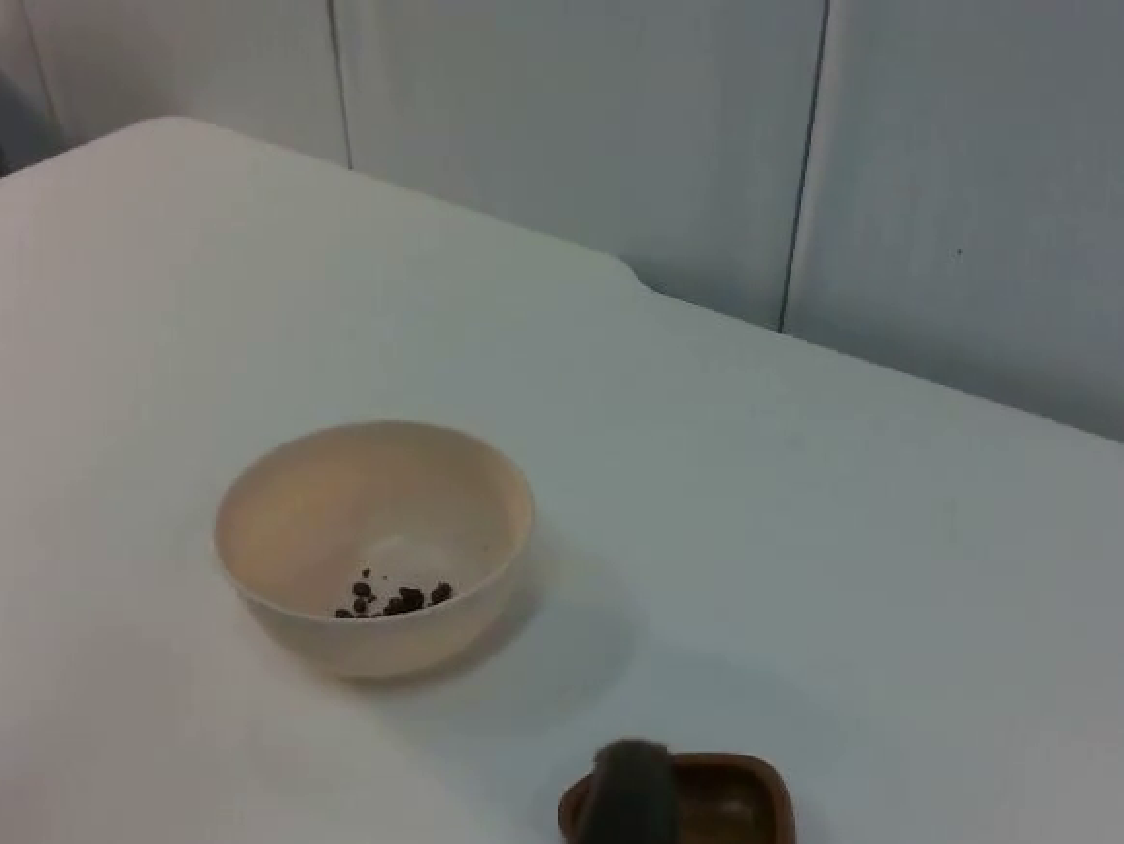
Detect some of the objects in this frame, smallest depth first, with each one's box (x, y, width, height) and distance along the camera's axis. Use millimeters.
- small dark brown piece: [399, 587, 27, 26], 597 mm
- beige plastic bowl: [214, 422, 319, 257], 614 mm

